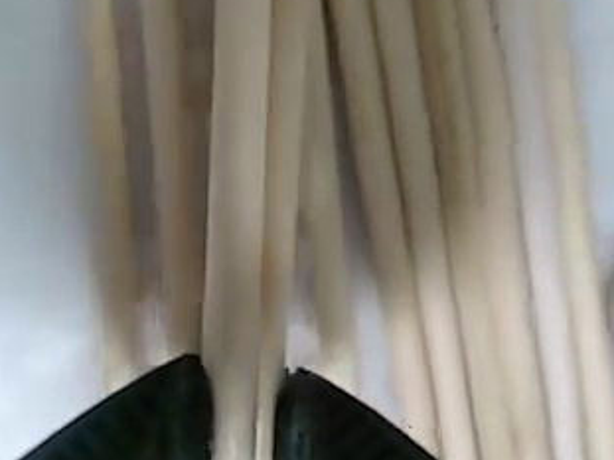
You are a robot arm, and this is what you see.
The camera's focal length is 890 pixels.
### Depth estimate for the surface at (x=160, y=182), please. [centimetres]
12.7 cm from the camera.

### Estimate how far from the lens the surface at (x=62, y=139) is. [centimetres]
Roughly 12.5 cm from the viewpoint.

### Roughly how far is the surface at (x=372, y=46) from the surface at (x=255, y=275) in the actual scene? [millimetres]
Somewhere around 37 mm.

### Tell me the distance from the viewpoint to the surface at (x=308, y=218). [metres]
Estimated at 0.132 m.

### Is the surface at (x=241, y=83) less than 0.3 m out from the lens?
yes

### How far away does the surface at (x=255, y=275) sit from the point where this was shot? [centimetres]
12.2 cm or so.

